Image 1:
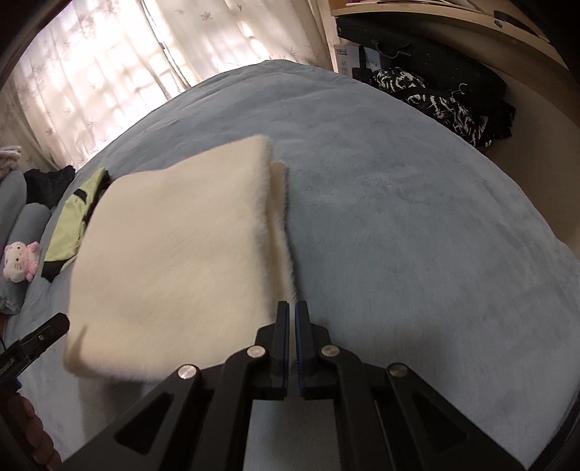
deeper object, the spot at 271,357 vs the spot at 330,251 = the spot at 330,251
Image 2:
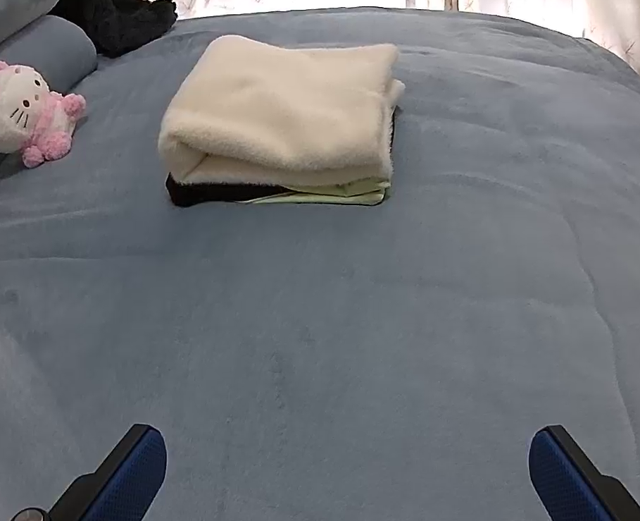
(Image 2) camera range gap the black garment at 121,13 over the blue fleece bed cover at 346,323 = 68.1 centimeters
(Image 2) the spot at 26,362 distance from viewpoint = 34.1 centimeters
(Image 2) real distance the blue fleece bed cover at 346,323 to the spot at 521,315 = 15.5 centimeters
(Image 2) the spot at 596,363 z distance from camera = 30.7 centimeters
